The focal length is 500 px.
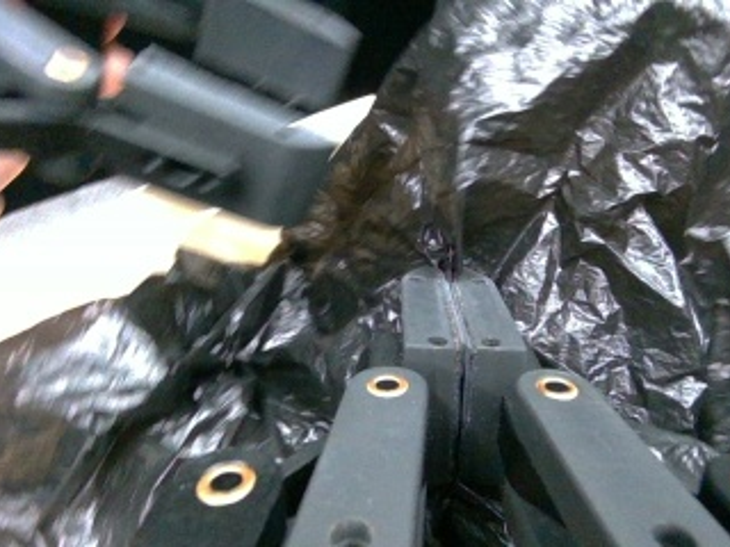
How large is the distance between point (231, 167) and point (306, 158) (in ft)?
0.043

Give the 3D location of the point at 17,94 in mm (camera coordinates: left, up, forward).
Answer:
(51, 26, 76)

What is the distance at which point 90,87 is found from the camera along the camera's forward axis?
77 mm

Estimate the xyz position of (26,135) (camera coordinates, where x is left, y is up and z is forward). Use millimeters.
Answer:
(50, 21, 77)

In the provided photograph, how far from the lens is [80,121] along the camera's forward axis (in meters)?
0.079

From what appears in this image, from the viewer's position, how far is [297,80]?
0.521 ft

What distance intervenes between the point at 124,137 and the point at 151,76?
0.011 meters

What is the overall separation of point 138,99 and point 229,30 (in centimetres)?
8.0

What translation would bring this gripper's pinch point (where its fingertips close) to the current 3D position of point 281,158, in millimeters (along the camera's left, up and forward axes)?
(31, 26, -25)

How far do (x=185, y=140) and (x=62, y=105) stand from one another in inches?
0.69

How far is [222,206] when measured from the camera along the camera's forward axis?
9.1 cm

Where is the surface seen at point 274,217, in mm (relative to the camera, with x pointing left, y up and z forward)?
(16, 10, 93)

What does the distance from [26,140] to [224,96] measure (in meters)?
0.030

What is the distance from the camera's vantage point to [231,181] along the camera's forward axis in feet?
0.292

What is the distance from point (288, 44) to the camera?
0.152m

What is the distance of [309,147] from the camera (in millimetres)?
88

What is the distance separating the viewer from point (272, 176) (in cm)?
8.8

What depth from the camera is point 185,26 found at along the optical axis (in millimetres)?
147

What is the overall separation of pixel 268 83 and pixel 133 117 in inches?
3.30
